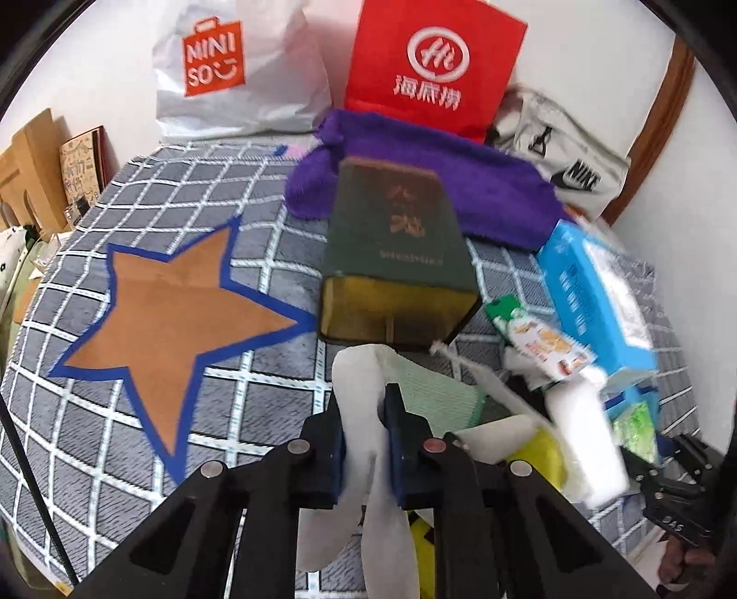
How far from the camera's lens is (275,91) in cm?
24.2

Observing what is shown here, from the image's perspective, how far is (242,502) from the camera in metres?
0.065

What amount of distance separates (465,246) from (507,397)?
0.095 metres

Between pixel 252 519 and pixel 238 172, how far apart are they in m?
0.298

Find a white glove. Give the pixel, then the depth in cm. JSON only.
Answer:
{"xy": [357, 382], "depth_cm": 11.4}

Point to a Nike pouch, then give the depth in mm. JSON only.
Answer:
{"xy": [566, 156], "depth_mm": 327}

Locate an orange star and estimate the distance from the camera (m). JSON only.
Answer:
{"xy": [170, 314], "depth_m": 0.151}

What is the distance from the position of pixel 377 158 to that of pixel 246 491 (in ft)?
1.132

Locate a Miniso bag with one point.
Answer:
(235, 74)

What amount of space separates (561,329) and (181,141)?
0.498 m

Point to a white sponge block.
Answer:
[587,442]

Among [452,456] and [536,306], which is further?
[536,306]

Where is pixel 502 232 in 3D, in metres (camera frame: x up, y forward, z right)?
(0.083, 0.236, 0.131)

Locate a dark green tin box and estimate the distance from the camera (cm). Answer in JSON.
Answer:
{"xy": [395, 257], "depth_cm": 12.7}

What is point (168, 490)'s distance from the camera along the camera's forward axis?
100 millimetres

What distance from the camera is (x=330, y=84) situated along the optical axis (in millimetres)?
310

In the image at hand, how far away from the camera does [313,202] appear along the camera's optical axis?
208mm

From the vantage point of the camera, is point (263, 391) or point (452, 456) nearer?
point (452, 456)

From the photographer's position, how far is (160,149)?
24.7 cm

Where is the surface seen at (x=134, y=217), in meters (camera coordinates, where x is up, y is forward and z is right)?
(0.098, 0.190, -0.219)

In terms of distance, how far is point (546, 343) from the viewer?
0.165 m

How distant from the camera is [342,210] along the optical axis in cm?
14.3

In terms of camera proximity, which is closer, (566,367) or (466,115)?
(566,367)
